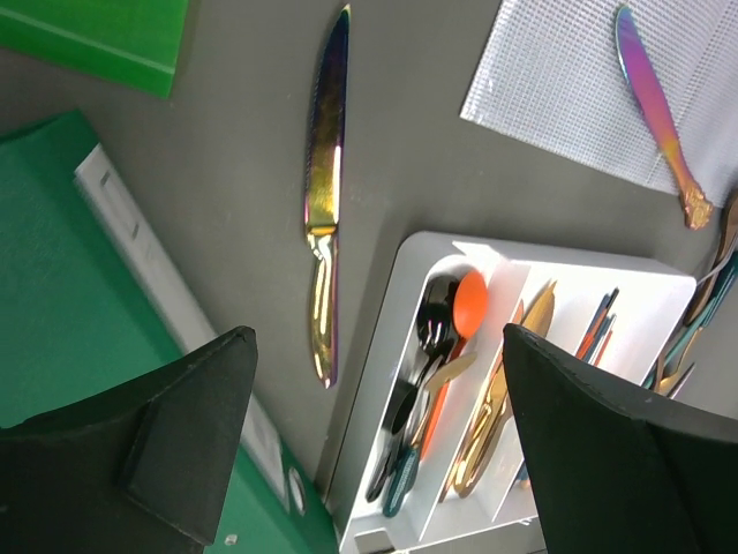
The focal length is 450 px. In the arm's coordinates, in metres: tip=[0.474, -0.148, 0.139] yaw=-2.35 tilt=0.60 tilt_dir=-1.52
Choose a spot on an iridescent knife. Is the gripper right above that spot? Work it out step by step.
Iridescent knife: at (329, 103)
Spot straight below the gripper: (289, 230)
Gap right in the picture ≈ 0.024 m
Gap up in the picture ≈ 0.064 m
Picture right, in the arm's axes = (cos(yaw), sin(yaw)) = (cos(-2.35), sin(-2.35)) = (-0.703, -0.711)
Picture up, in the arm's axes = (-sin(yaw), cos(yaw)) = (0.711, -0.703)
Move = gap right × picture right + gap up × picture up = 0.024 × (-0.703, -0.711) + 0.064 × (0.711, -0.703) = (0.029, -0.062) m
Goal = tip + move = (0.474, -0.148) + (0.029, -0.062) = (0.503, -0.210) m
Distance to move = √(0.029² + (-0.062)²) = 0.068 m
Lined up (within 0.02 m)? 0.068 ≥ 0.02, so no
